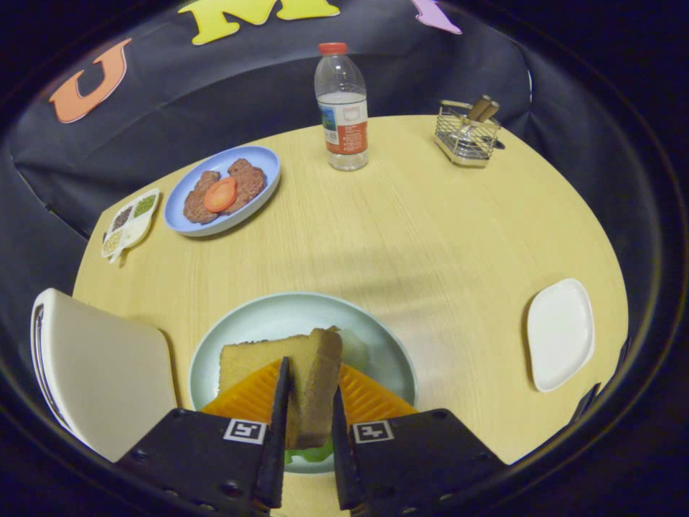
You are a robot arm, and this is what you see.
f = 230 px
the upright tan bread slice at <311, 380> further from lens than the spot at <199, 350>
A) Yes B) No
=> B
